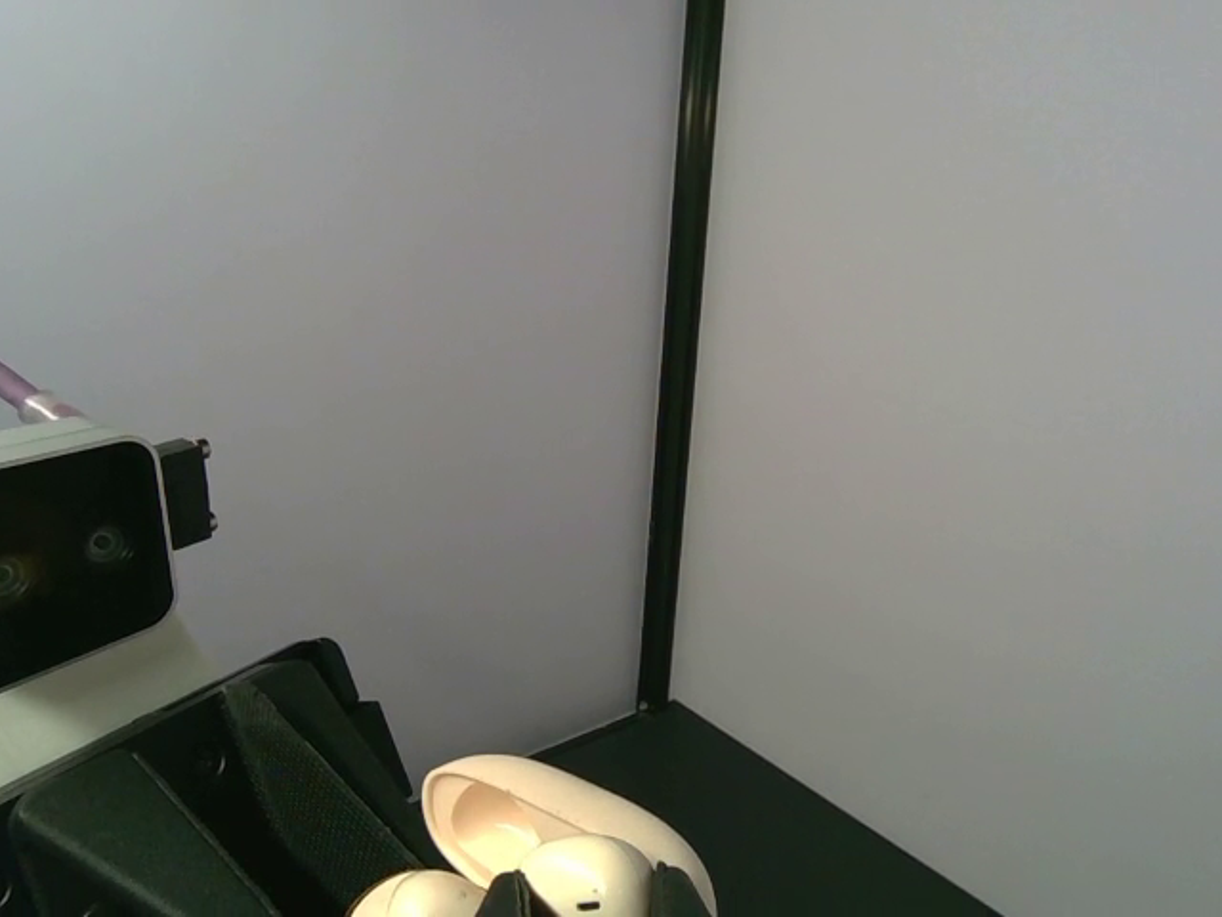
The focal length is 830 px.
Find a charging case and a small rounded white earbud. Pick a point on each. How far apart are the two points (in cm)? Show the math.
Charging case: at (505, 803), depth ≈ 13.5 cm
Small rounded white earbud: at (589, 874), depth ≈ 10.4 cm
Difference across the image ≈ 1.4 cm
Depth difference = 13.5 - 10.4 = 3.1 cm
Total distance = √(difference across the image² + depth difference²) = √(1.4² + 3.1²) = 3.4 cm
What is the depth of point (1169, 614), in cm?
58.0
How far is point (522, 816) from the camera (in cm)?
13.2
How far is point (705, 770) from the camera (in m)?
0.882
